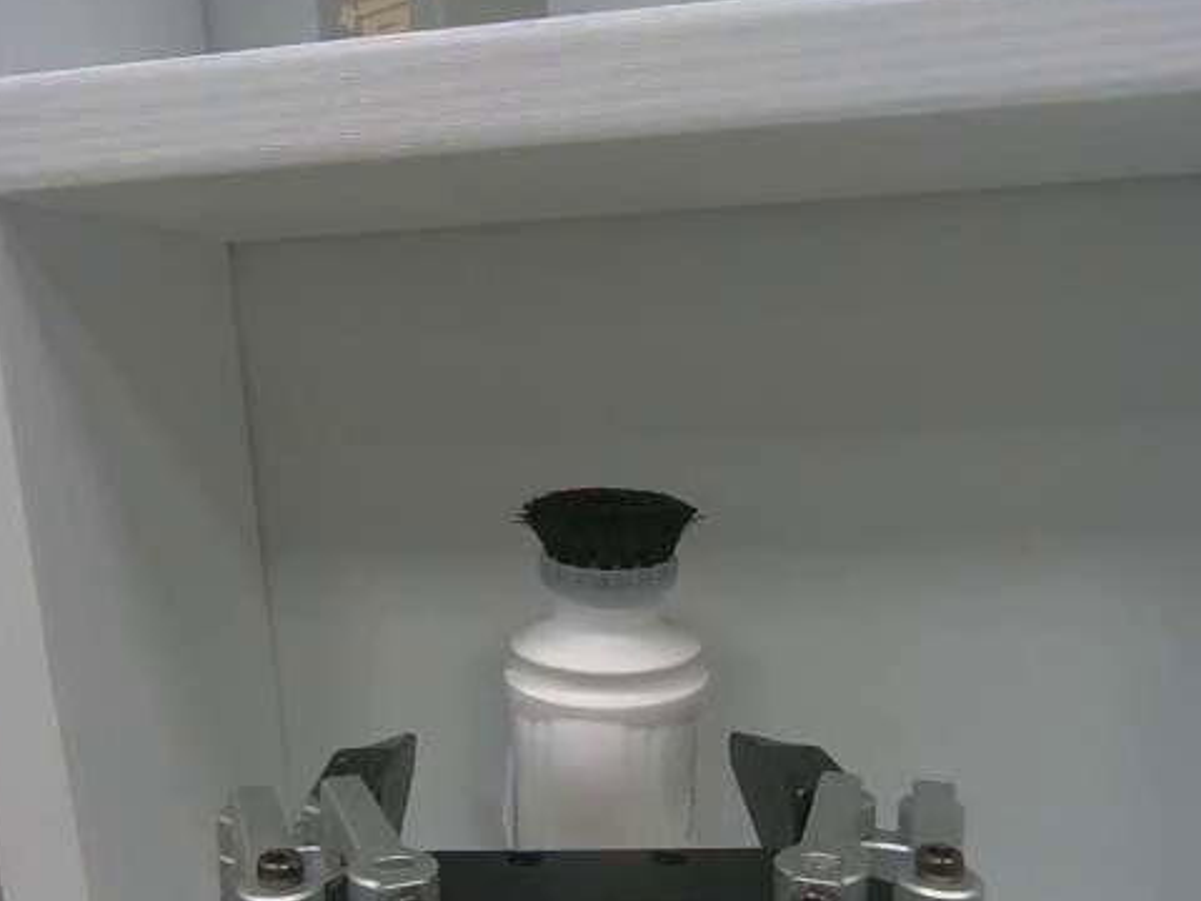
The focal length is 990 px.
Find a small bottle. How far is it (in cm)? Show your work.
Position in the image: (606, 682)
Edges: (506, 670), (704, 667)
Size in pixels = sqrt((704 - 506)^2 + (670 - 667)^2) = 198 px
Actual size ≈ 3.8 cm
Distance from the camera = focal length * actual size / size in pixels = 990 * 3.8 / 198 = 19.0 cm
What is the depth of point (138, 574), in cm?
18.3
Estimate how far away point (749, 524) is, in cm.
23.9
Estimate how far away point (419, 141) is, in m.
0.143
